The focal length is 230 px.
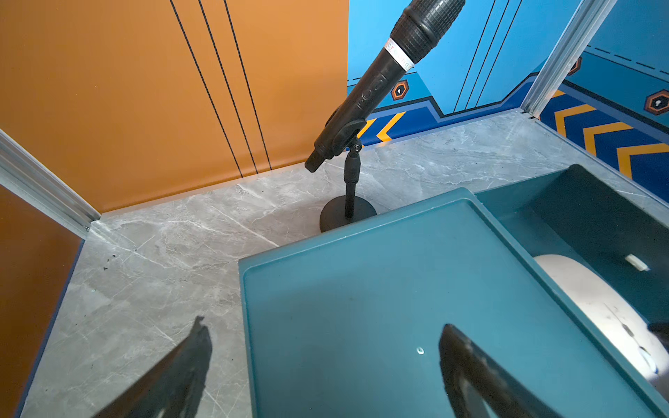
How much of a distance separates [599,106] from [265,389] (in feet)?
2.917

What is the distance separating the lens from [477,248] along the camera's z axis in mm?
172

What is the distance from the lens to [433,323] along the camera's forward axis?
0.143 m

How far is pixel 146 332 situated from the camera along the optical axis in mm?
352

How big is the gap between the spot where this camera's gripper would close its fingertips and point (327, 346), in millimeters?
52

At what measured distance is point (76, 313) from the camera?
374 millimetres

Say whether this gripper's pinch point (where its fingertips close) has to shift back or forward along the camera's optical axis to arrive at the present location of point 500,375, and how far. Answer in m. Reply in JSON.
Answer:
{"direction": "back", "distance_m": 0.027}

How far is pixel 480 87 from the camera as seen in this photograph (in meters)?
0.617

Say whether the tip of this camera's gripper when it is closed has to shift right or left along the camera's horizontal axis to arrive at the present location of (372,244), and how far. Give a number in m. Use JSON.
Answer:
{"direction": "right", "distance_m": 0.033}

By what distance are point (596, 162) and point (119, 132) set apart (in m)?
1.004

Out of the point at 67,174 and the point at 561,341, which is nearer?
the point at 561,341

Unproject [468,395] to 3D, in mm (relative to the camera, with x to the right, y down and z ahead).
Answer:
(50, 63, 82)

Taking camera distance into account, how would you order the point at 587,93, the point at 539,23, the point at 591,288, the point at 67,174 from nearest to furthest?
the point at 591,288 → the point at 67,174 → the point at 539,23 → the point at 587,93

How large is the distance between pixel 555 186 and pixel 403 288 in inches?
9.92

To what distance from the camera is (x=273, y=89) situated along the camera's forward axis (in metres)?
0.461

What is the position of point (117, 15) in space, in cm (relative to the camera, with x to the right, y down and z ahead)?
(-29.4, -25.0, 32.7)

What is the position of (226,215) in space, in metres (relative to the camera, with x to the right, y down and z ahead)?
(-0.209, 0.019, 0.484)

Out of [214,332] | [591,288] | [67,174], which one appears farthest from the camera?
[67,174]

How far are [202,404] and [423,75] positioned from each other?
27.20 inches

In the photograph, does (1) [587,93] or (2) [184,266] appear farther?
(1) [587,93]

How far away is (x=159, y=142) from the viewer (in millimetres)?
465

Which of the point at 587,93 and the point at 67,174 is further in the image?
the point at 587,93

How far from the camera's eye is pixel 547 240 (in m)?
0.270

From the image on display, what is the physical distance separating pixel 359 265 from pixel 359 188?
0.361 metres

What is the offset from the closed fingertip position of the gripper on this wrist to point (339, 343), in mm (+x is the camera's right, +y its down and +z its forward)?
(7, 27, 44)

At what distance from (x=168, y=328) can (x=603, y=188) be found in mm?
565

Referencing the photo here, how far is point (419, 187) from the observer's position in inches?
20.15
